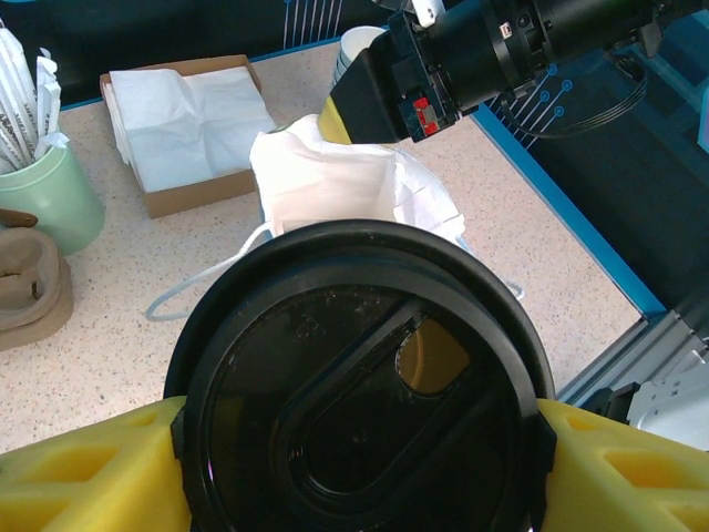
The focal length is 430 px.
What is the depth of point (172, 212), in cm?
57.2
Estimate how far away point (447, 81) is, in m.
0.247
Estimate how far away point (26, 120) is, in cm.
40.9
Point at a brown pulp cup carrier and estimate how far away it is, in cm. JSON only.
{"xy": [36, 274], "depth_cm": 44.5}
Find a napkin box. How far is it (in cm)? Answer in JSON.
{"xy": [183, 198], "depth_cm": 55.8}
